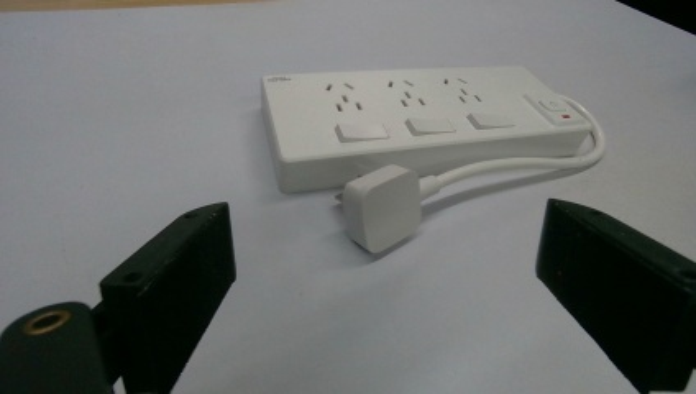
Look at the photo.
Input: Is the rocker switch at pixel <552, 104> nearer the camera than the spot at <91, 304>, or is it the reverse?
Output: The spot at <91, 304> sits closer.
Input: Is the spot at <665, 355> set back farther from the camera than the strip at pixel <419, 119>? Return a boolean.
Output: False
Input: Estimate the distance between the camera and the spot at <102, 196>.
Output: It's 18.2 cm away.
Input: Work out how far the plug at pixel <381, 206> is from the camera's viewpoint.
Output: About 16.4 cm from the camera.
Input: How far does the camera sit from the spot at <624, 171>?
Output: About 25.1 cm.
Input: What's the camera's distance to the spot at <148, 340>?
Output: 6.3 cm from the camera.
